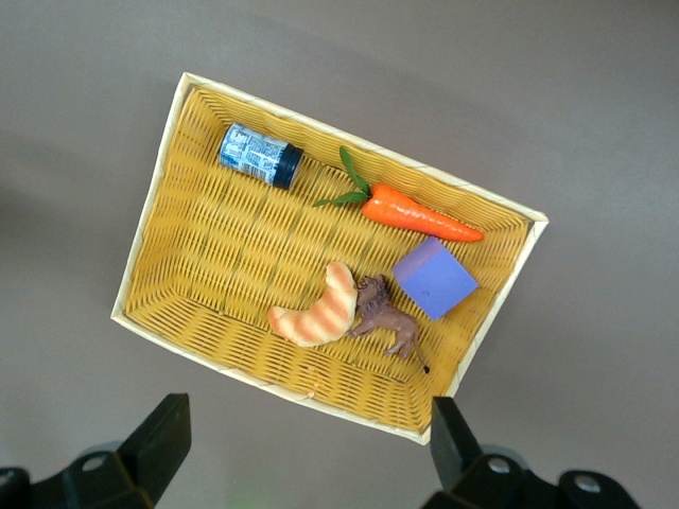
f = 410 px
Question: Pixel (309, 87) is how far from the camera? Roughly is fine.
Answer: 45 cm

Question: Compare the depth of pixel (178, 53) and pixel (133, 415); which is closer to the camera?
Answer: pixel (178, 53)

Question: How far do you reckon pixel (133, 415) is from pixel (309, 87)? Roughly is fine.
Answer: 48 cm

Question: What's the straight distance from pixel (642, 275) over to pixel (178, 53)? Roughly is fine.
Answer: 60 cm

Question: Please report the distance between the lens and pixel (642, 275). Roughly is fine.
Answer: 49 cm

